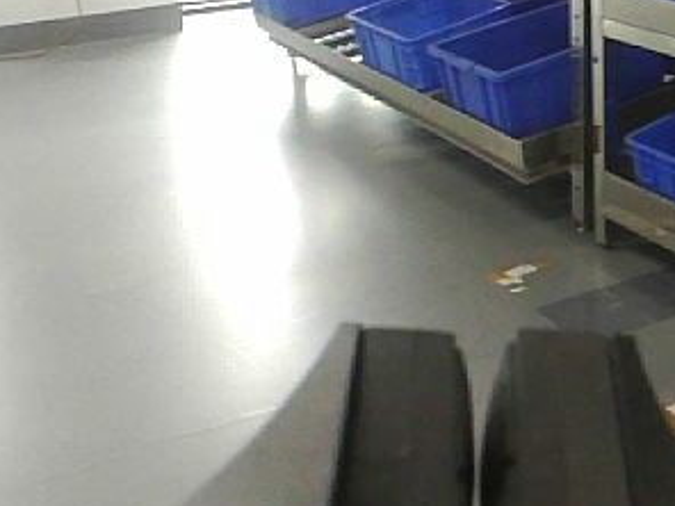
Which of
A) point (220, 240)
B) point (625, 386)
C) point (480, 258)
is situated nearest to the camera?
point (625, 386)

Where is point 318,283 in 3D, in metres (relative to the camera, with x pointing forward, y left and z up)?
(2.319, 0.039, -0.062)

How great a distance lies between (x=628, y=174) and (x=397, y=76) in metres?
0.817

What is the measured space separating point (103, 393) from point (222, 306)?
0.337 metres

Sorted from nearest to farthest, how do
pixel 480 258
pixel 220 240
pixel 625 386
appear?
pixel 625 386 → pixel 480 258 → pixel 220 240

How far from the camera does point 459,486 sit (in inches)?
3.61

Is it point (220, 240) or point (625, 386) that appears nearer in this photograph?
point (625, 386)

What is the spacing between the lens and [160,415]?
1.916 metres

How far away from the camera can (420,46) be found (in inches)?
105.37

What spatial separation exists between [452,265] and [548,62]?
0.477 metres

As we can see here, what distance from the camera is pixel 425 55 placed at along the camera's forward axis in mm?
2696

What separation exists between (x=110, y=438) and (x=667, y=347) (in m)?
0.936

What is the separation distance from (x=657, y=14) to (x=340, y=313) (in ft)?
2.692

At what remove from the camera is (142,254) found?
8.346 ft

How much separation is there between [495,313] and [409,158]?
0.932m

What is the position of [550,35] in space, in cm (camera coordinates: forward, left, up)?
(265.5, -51.1, 52.5)

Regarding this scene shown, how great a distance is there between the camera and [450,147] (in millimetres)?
3029

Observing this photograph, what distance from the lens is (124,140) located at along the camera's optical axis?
3.330 m

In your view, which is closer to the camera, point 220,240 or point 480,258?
point 480,258

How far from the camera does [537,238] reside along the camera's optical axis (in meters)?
2.415

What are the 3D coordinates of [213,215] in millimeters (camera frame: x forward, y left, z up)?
(2712, 293, 91)

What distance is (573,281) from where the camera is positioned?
220.9 cm
